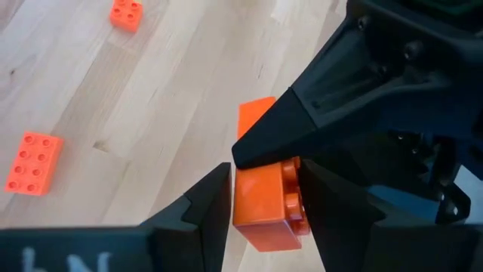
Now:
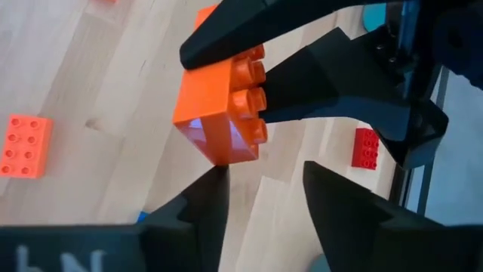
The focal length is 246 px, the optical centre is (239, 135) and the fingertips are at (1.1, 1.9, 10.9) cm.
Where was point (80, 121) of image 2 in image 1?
[89, 142]
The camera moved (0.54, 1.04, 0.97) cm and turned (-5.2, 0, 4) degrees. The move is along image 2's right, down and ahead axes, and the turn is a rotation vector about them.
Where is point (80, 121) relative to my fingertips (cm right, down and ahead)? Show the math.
Match in image 1: (89, 142)
Lens distortion: small
Corrected for the turn = (89, 142) rotated by (5.2, 0, -4) degrees = (89, 130)
Shift in x = 89 − 80 = 9 px, too small to triangulate
Depth by eye ≈ 28.6 cm
Right of the camera ≈ -18.8 cm
Down from the camera ≈ -1.7 cm
Offset = (right, down, depth) − fingertips = (-18.8, -1.7, 28.6) − (1.1, 1.9, 10.9) = (-19.9, -3.6, 17.7) cm
Would the fingertips close on that exact spot? no
